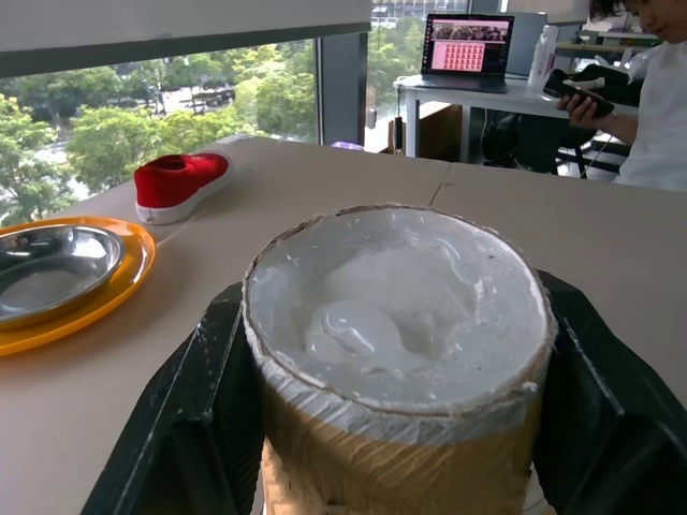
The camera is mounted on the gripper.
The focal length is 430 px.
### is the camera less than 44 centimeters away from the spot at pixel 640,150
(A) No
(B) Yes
A

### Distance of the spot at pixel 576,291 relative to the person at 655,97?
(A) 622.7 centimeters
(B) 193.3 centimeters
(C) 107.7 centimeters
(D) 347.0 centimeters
C

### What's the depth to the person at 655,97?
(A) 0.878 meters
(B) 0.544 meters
A

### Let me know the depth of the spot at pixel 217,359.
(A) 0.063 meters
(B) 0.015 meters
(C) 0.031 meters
A

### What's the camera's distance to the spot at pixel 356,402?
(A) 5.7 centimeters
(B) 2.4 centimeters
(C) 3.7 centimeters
A

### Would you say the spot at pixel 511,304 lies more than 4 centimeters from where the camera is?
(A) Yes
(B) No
A

